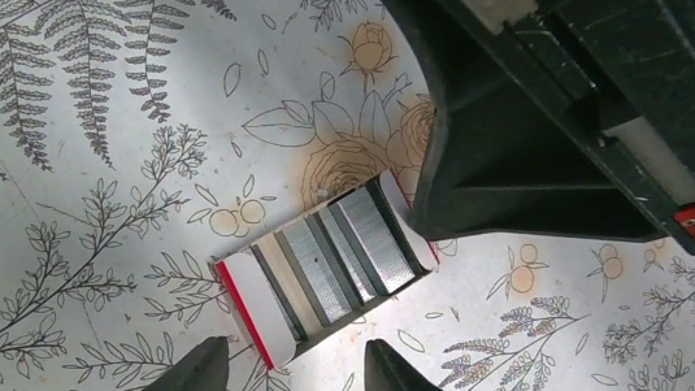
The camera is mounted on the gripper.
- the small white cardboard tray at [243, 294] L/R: left
